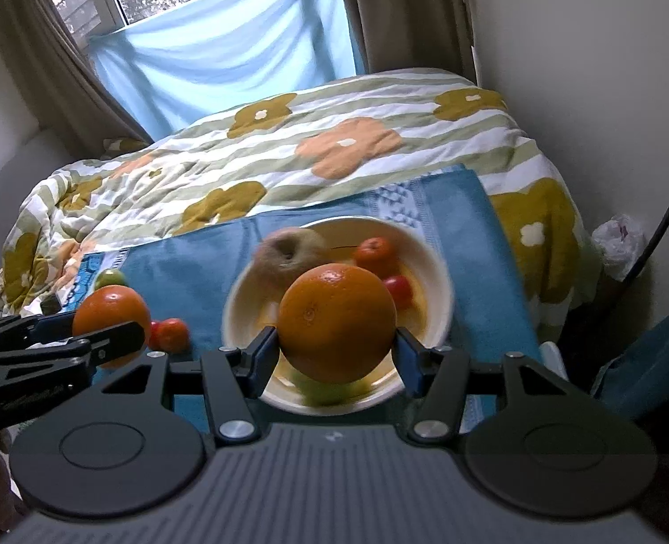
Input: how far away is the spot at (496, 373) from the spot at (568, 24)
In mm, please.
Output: Approximately 936 mm.
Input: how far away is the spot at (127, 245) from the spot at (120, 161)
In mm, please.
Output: Approximately 665 mm.
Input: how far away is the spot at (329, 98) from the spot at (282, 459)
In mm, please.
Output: Approximately 1204 mm.
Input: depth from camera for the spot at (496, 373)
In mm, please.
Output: Roughly 85 mm from the viewpoint.
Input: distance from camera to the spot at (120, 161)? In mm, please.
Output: Somewhere near 1233 mm.
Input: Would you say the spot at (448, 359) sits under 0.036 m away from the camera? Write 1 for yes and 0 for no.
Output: 0
